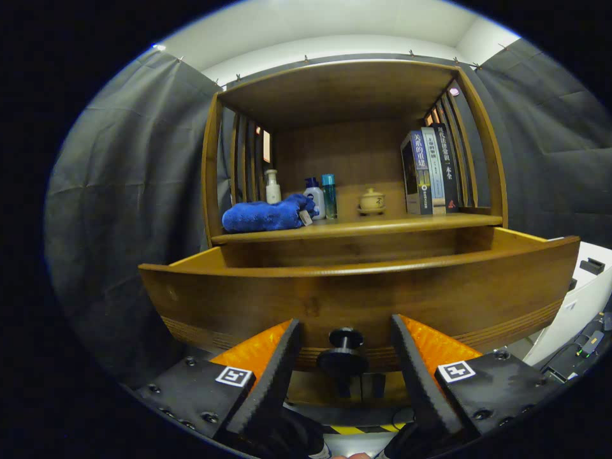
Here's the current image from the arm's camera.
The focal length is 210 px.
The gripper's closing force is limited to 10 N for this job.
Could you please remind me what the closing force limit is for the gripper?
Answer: The gripper's closing force limit is 10 N.
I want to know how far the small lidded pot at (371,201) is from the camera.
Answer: 56.7 cm
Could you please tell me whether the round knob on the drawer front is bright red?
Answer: No, the round knob on the drawer front is black.
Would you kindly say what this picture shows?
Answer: A gripper with two jaws is in front of a wooden cabinet that has an open drawer and a shelf holding books, bottles and a blue fuzzy item.
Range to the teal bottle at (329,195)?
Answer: 61.0 cm
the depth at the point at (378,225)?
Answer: 32.0 cm
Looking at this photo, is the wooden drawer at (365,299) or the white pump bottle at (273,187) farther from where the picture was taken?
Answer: the white pump bottle
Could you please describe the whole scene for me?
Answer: A wooden shelf unit stands in front of dark fabric hangings, with its drawer pulled out toward the camera. Various items sit on the shelf, including upright books on the right and bottles further left. The two jaws of a gripper reach in from the bottom of the view.
